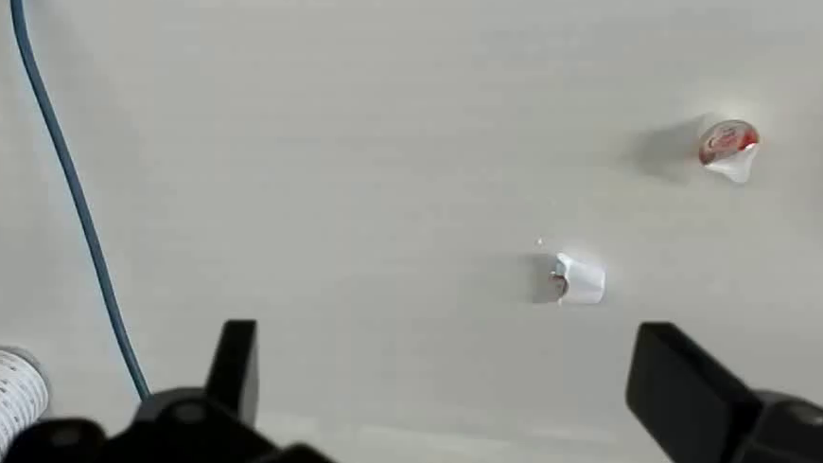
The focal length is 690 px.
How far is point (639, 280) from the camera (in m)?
0.537
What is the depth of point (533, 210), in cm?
52.9
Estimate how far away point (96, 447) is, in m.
0.106
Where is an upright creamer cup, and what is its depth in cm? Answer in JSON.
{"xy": [729, 141], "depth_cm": 44.1}
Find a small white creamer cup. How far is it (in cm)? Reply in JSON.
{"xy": [583, 282], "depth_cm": 52.9}
